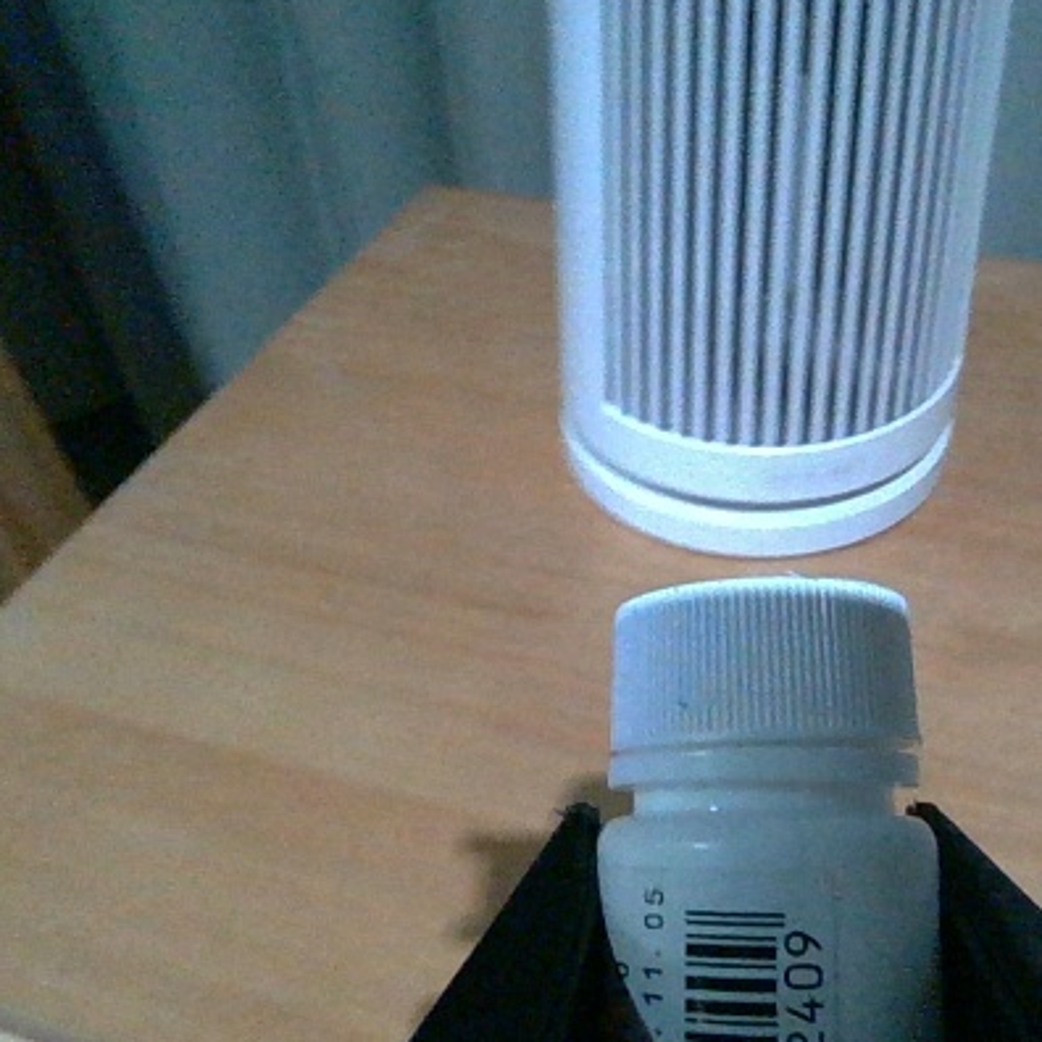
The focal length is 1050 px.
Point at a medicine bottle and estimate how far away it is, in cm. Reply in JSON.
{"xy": [764, 877], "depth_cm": 7.9}
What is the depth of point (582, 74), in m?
0.240
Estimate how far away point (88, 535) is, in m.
0.312
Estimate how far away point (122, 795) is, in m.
0.246
